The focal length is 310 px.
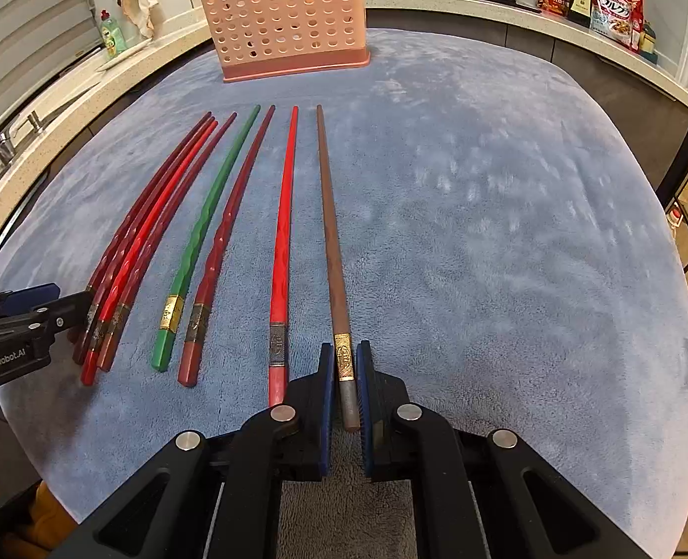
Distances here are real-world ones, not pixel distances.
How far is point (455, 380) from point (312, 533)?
8.4cm

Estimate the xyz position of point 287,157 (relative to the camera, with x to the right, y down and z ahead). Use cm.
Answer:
(-3.9, -8.4, 19.8)

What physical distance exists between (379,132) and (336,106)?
60 millimetres

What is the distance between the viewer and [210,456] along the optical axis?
0.065 metres

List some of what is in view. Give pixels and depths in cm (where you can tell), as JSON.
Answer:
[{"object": "pink perforated holder", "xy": [285, 18], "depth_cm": 23.9}, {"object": "brown chopstick", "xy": [330, 221], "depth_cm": 16.3}, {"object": "green chopstick", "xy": [210, 212], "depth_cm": 17.7}, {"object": "sink tap", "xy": [4, 148]}]

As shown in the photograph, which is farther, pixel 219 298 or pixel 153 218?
pixel 153 218

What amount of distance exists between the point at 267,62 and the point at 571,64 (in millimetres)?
696

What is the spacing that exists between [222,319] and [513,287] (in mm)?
141

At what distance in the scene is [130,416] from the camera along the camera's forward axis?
11.5cm

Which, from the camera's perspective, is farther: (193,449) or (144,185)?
(144,185)

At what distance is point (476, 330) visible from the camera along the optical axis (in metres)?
0.125

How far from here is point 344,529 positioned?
0.088 m

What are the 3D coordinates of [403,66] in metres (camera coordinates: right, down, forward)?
(0.066, -0.240, 0.284)

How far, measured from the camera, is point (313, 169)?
19.0 cm

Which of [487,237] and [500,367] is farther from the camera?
[487,237]

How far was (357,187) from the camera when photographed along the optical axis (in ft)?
0.581

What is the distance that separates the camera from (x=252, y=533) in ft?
0.132

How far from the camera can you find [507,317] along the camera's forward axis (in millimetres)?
126
